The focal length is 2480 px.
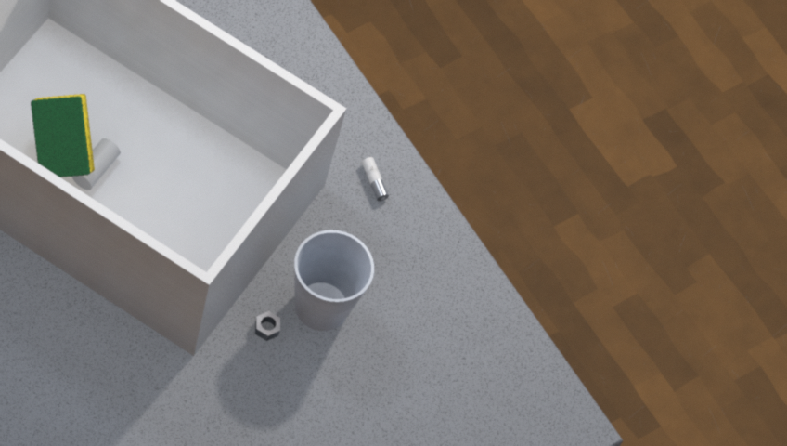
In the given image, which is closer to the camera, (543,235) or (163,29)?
(163,29)

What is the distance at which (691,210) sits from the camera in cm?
391.0

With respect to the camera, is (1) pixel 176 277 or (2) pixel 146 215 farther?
(2) pixel 146 215

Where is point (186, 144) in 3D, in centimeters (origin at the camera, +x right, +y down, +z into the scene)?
(-23.1, -8.7, 276.3)

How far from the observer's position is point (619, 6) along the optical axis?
407.3 centimetres

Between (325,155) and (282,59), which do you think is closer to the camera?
(325,155)

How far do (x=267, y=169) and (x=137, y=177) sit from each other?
145 millimetres

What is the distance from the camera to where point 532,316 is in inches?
107.68

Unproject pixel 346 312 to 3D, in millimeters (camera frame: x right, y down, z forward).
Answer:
(-50, 96, 2645)

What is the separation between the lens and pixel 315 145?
102.17 inches

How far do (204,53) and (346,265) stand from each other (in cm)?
27.6

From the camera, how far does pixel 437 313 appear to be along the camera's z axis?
271.8 centimetres

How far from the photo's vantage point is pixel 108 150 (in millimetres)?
2714

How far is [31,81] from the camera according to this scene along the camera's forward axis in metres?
2.77

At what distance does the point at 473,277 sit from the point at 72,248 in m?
0.45

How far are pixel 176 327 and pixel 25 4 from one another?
0.40 metres

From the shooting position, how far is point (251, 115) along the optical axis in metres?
2.72
